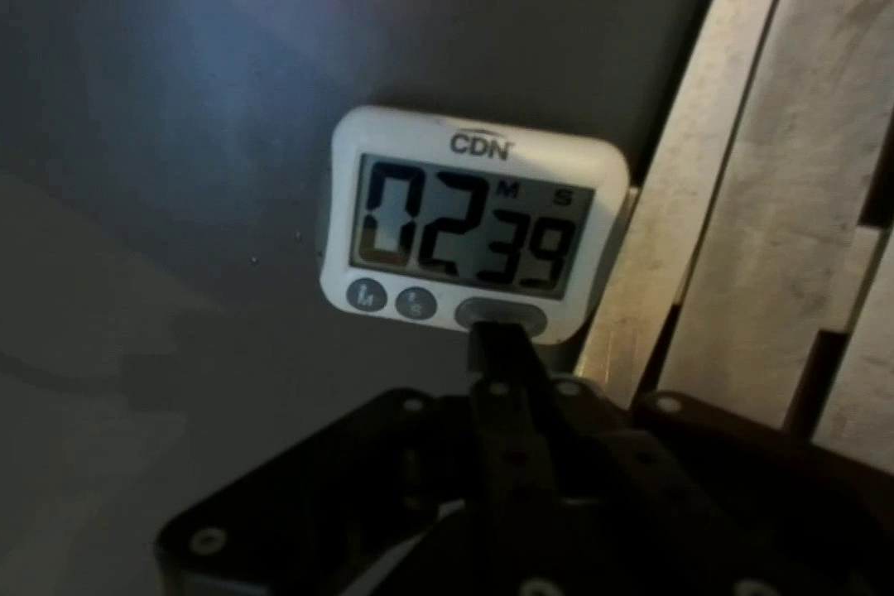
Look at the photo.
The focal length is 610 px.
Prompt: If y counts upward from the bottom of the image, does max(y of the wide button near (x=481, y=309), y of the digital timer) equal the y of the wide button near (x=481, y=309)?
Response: No.

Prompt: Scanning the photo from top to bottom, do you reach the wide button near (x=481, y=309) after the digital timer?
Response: Yes.

